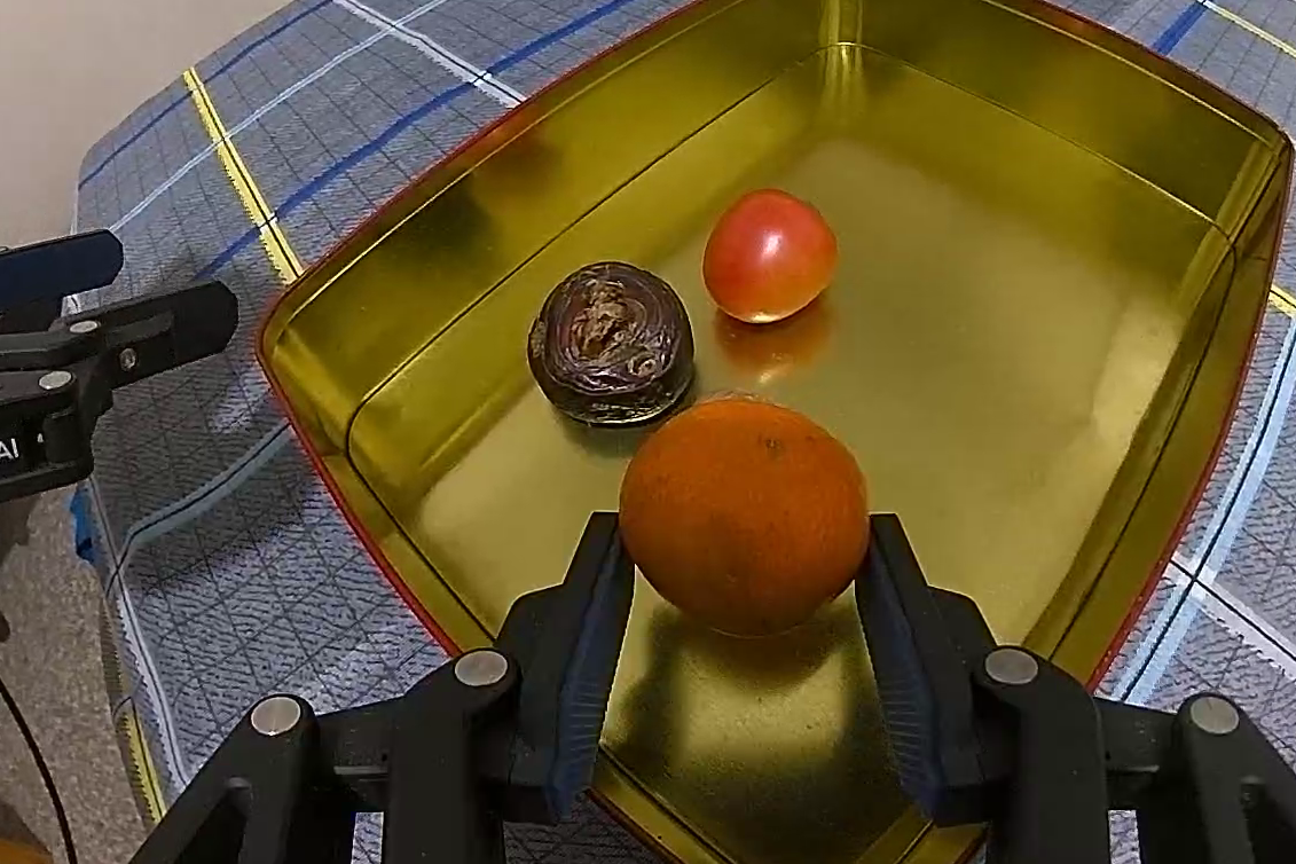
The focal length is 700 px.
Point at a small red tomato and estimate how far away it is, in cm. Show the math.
Pixel: (767, 264)
Endpoints: (719, 306), (815, 210)
Size in pixels = √((815 − 719)² + (306 − 210)²) = 136 px
Physical size ≈ 3.4 cm
Depth = focal length × physical size / size in pixels = 700 × 3.4 / 136 = 17.5 cm
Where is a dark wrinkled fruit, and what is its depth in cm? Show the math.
Pixel: (614, 336)
Endpoints: (527, 343), (692, 343)
Size in pixels = 692 − 527 = 165 px
Physical size ≈ 4.0 cm
Depth = focal length × physical size / size in pixels = 700 × 4.0 / 165 = 17.0 cm
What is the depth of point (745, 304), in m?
0.171
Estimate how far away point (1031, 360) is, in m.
0.174
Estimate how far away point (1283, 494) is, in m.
0.145
